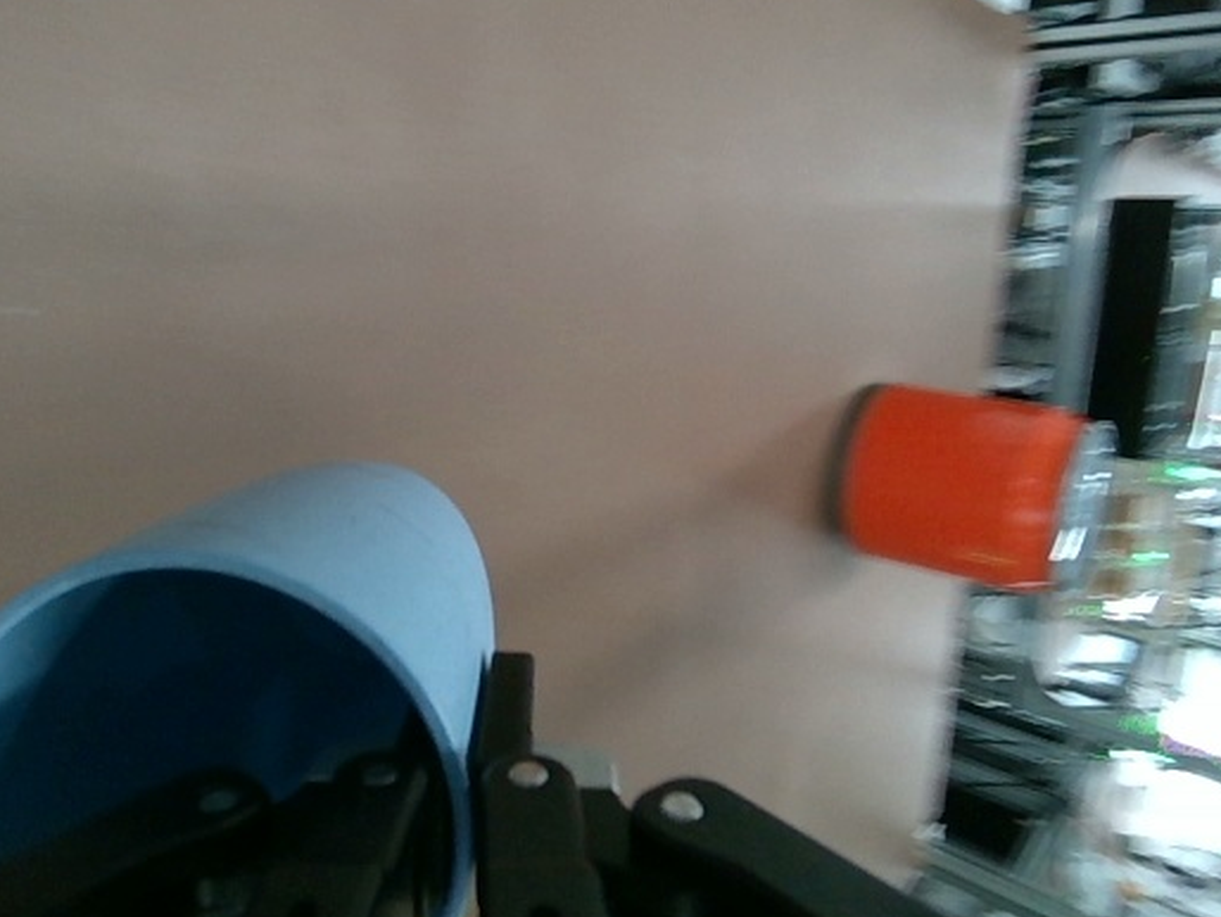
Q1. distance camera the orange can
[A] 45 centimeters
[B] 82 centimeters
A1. B

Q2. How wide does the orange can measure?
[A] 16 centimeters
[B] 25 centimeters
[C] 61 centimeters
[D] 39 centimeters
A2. A

